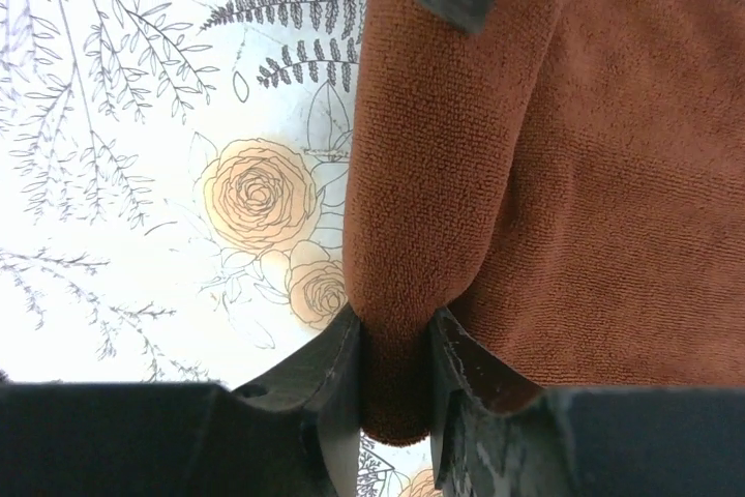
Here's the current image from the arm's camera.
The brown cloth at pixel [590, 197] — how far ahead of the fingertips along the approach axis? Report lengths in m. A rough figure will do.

0.03 m

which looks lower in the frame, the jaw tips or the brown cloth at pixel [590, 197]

the jaw tips

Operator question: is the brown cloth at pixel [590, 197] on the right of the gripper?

yes

